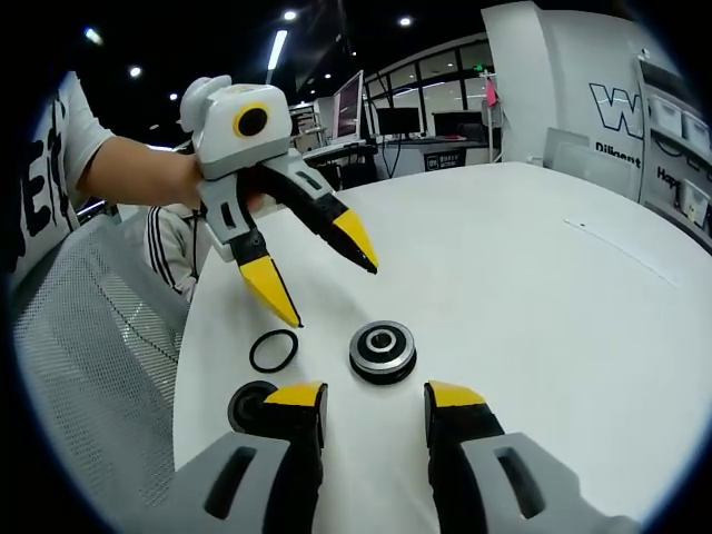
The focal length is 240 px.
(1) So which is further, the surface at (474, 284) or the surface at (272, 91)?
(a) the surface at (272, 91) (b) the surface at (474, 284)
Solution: b
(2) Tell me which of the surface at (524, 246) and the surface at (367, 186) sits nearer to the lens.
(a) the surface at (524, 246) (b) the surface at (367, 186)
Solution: a
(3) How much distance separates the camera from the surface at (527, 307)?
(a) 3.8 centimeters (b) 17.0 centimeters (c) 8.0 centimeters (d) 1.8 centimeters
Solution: b
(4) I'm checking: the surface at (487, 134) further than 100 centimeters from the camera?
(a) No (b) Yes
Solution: b
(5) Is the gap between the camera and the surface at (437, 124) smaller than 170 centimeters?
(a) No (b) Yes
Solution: a
